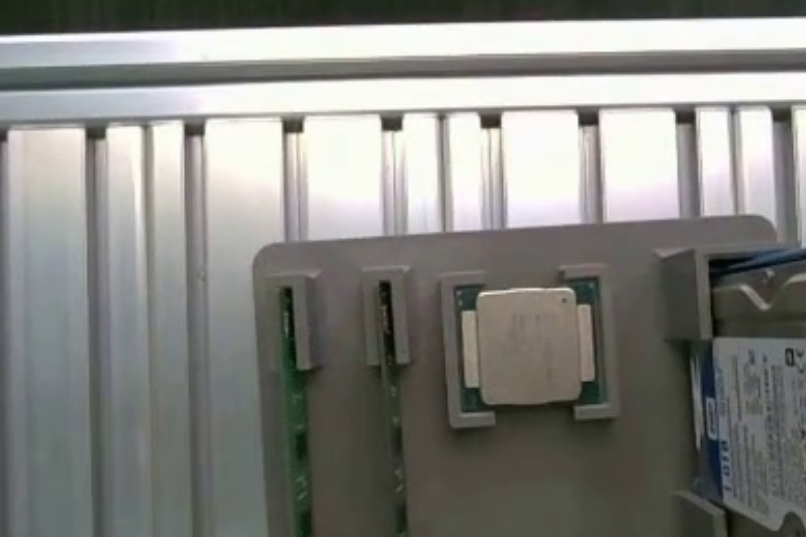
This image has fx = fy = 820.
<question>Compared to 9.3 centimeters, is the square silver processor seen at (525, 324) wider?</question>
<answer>no</answer>
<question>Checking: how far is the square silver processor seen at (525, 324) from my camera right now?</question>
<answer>12.1 inches</answer>
